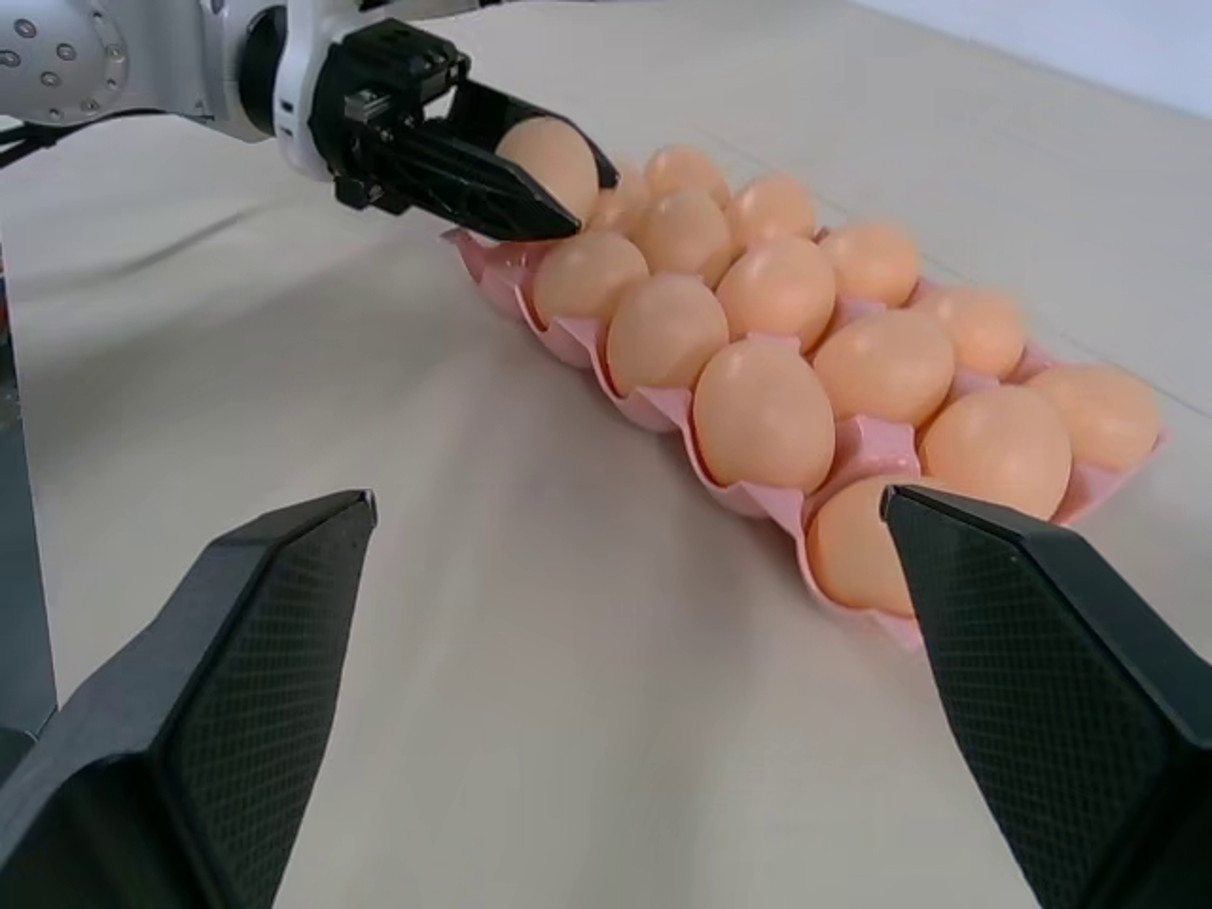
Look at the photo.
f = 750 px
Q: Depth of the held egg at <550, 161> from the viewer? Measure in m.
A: Approximately 0.261 m.
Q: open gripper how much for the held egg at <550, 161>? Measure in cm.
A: Approximately 3.7 cm.
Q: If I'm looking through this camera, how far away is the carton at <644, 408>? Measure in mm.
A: Approximately 241 mm.
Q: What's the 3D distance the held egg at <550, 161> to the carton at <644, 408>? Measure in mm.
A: Approximately 96 mm.
